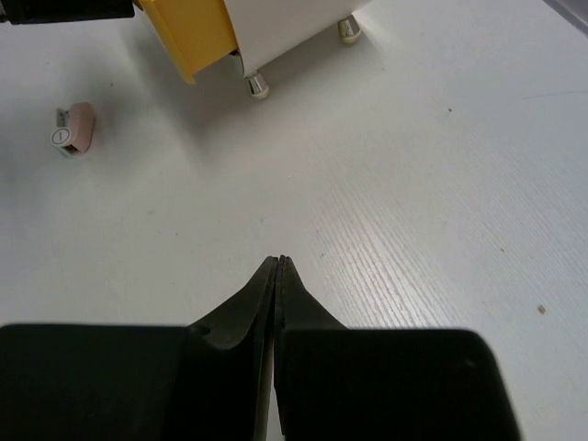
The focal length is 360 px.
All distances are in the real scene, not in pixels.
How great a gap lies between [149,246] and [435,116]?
1.065 feet

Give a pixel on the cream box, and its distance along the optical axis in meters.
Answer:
[286, 28], 0.318 meters

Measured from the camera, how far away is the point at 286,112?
0.400 m

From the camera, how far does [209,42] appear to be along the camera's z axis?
0.295m

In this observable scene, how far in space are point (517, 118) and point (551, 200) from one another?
0.091m

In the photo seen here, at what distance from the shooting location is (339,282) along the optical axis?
32.5 centimetres

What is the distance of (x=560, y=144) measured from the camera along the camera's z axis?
340mm

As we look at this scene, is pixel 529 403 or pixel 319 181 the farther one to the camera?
pixel 319 181

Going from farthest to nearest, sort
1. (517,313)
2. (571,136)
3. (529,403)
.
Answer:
(571,136)
(517,313)
(529,403)

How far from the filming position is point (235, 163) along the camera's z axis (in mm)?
388

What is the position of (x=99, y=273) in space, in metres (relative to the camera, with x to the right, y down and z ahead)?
(-0.200, 0.049, 0.367)

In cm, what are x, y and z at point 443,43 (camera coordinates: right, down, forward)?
(16.8, -20.5, 40.1)

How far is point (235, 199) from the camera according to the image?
37.2cm

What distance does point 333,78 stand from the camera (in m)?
0.407

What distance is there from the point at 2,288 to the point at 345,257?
0.364 metres

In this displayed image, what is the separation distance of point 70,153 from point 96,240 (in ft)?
0.396

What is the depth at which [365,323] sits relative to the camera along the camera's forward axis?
1.016 ft

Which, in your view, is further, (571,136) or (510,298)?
(571,136)
